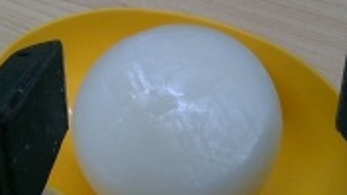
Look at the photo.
Query: distance from camera to pixel column 302, row 186?
Result: It's 13.8 cm away.
Query: Looking at this photo, what's the depth of the white ball at column 179, row 125?
Result: 12.2 cm, roughly.
Query: From the camera, how far is pixel column 39, row 137?
Result: I'd say 8.6 cm.
Query: Please verify whether the lens is less than 24 cm from the small bowl at column 302, row 180.
Result: Yes.
Query: How far does pixel column 141, row 182 lie from the point of view of this shot?
Result: Roughly 12.1 cm from the viewpoint.
Query: Estimate the camera's range to pixel column 51, row 109.
Result: 9.3 cm, roughly.
